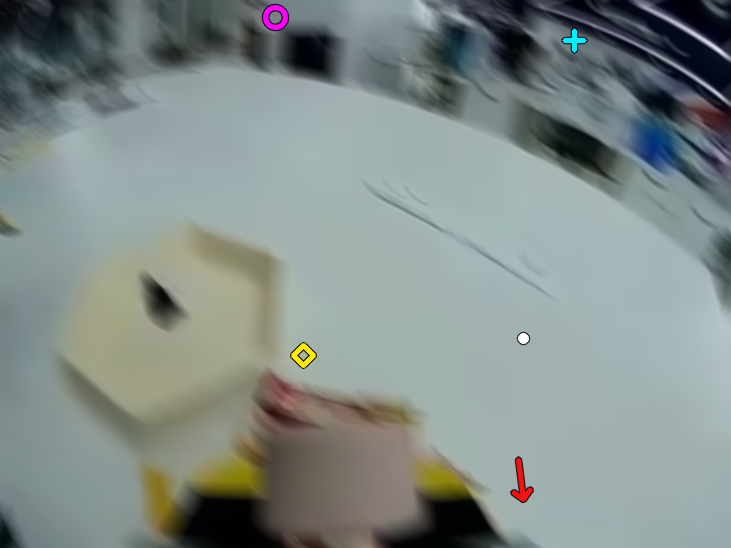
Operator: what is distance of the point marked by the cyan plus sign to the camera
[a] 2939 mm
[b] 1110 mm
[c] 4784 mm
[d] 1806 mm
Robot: [c]
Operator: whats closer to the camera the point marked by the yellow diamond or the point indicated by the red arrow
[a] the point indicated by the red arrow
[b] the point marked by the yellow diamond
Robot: [a]
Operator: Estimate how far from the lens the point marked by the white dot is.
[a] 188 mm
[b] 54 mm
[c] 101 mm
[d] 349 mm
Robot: [d]
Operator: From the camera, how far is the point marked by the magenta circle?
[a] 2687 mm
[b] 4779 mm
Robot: [a]
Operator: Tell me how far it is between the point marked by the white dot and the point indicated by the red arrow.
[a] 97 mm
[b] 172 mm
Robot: [b]
